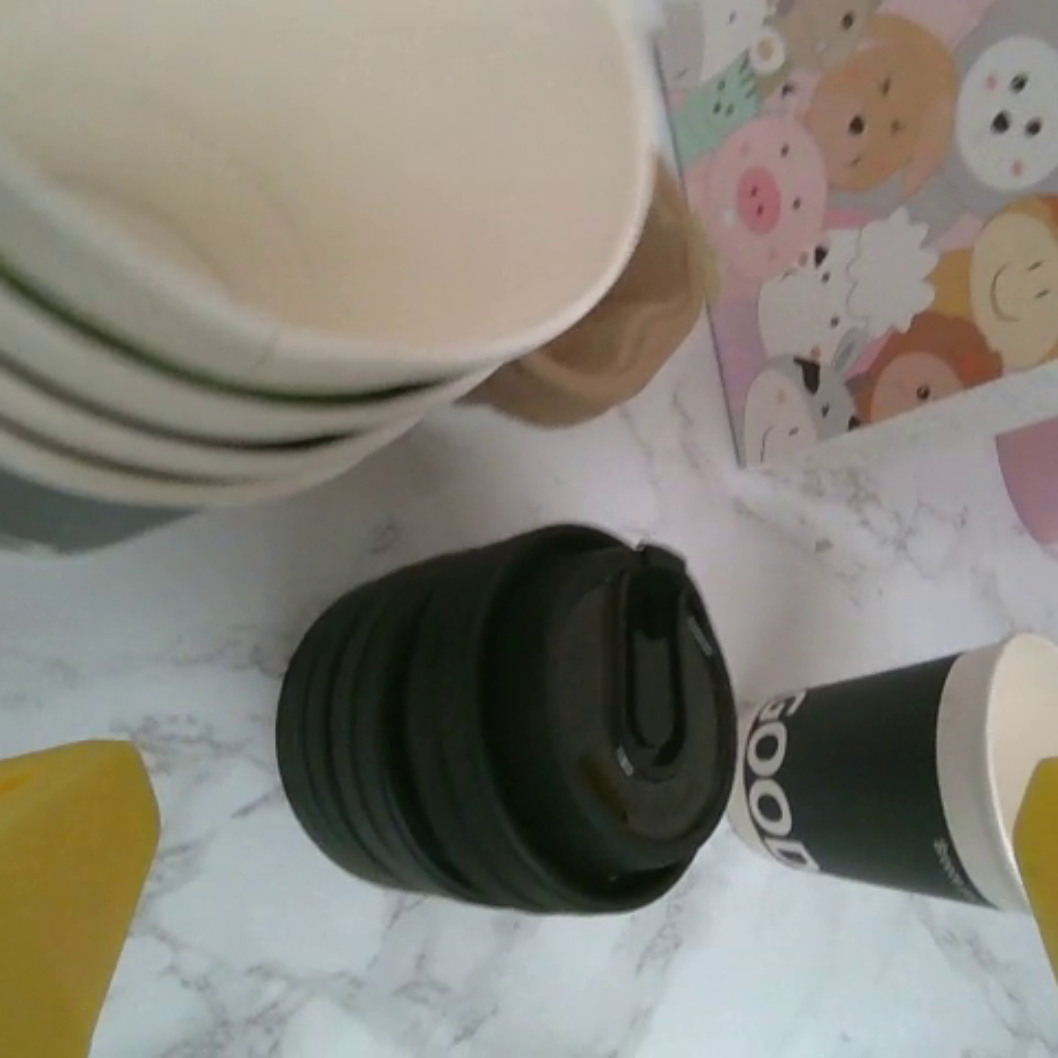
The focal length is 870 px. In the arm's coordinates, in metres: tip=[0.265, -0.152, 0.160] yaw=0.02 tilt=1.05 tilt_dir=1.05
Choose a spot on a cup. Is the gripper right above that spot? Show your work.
Cup: pixel (887, 776)
Going straight down, the gripper lands at: (168, 796)
Offset right in the image ≈ 0.185 m
Offset up in the image ≈ 0.009 m
Image right, in the arm's axes = (cos(yaw), sin(yaw)) = (cos(0.02), sin(0.02)) = (1.000, 0.020)
Image up, in the arm's axes = (-sin(yaw), cos(yaw)) = (-0.020, 1.000)
Move = offset right × image right + offset up × image up = 0.185 × (1.000, 0.020) + 0.009 × (-0.020, 1.000) = (0.185, 0.013) m
New position = tip + move = (0.265, -0.152) + (0.185, 0.013) = (0.450, -0.139) m
Distance to move = √(0.185² + 0.013²) = 0.185 m
Lined up (within 0.02 m)? 0.185 ≥ 0.02, so no
